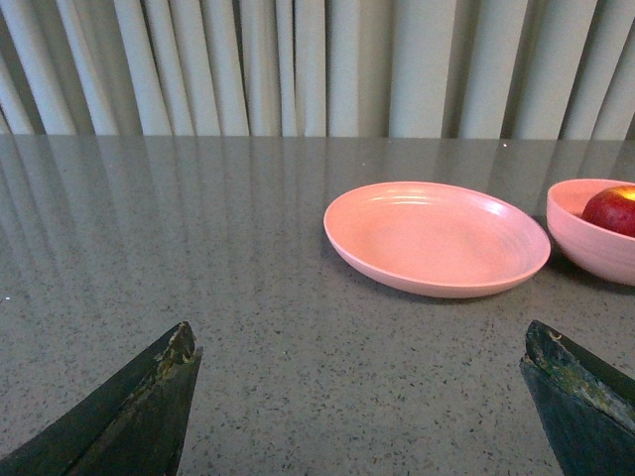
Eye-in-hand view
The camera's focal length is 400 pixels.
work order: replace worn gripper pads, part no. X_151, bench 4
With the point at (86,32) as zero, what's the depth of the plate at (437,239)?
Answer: Approx. -10.5 inches
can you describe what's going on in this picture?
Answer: a pink plate sits on a dark speckled tabletop, with a pink bowl holding a red fruit that looks like an apple at the right edge. a pale curtain hangs in the background, and two dark gripper fingers poke in from the bottom corners.
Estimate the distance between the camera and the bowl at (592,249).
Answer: Approx. 11.7 inches
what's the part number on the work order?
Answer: the part number is X_151.
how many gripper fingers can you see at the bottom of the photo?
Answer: there are two gripper fingers.
